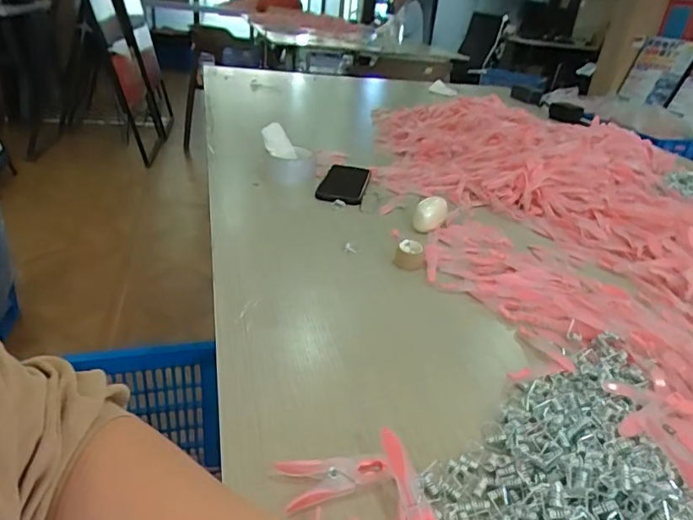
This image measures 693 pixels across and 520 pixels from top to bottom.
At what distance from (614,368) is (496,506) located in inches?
7.98

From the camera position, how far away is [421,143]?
0.981m

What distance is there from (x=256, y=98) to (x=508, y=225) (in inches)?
29.31

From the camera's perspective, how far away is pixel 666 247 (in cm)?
69.5

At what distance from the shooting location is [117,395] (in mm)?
319

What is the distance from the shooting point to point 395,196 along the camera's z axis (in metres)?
0.757

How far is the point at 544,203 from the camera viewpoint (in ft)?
2.646

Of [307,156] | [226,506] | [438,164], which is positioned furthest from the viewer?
[438,164]

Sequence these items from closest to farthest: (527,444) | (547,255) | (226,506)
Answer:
(226,506) → (527,444) → (547,255)

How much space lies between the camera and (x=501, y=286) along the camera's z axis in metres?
0.569

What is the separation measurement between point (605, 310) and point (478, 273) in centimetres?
14.0

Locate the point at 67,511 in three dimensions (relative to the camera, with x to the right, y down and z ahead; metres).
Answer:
(-0.138, 0.125, 0.251)

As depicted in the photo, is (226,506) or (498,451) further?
(498,451)

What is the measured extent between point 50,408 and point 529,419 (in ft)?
1.083

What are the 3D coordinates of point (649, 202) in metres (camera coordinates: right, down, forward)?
(0.473, -0.090, 0.790)

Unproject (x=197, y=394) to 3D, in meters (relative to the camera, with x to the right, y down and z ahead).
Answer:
(-0.280, 0.254, 0.954)

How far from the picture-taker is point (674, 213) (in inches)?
29.63

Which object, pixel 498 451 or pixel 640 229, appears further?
pixel 640 229

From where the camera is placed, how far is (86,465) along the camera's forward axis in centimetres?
25.8

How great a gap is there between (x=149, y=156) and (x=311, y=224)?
1.441 metres

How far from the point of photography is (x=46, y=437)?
25.4cm

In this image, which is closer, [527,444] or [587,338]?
[527,444]

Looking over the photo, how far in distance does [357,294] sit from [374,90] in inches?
56.39
